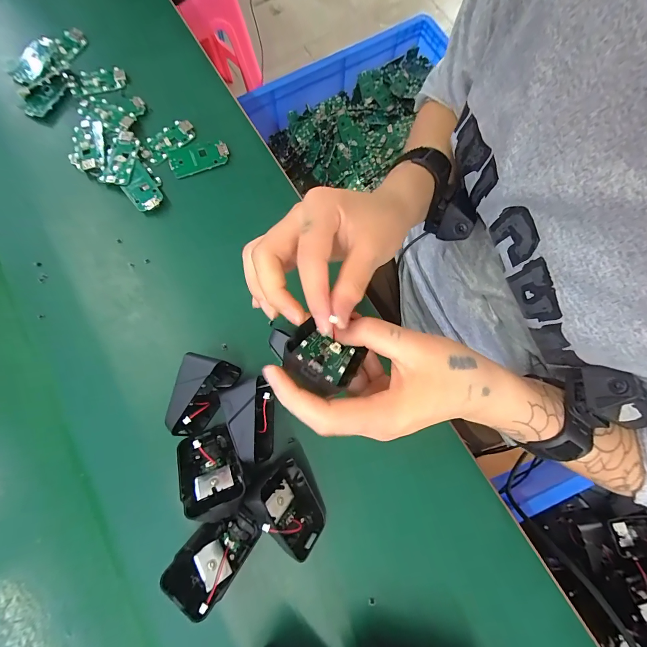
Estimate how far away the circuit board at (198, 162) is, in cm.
35.0
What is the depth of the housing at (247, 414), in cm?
26.6
